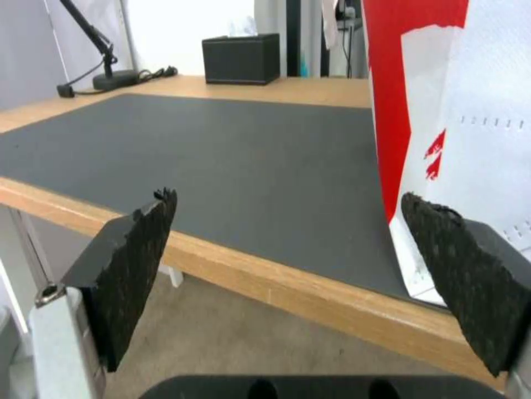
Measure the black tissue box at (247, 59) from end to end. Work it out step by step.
Physical size: about 22.6 cm
Endpoints: (204, 62), (279, 58)
Apparent size = sqrt((279 - 204)^2 + (62 - 58)^2) = 75 px
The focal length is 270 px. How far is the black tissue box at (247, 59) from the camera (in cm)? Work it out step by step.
Depth = focal length * physical size / apparent size = 270 * 22.6 / 75 = 81.4 cm
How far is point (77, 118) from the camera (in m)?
0.644
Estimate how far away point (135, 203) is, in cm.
34.9
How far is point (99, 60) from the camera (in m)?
1.083
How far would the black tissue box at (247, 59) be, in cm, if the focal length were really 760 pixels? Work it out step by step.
Depth = focal length * physical size / apparent size = 760 * 22.6 / 75 = 229.0 cm
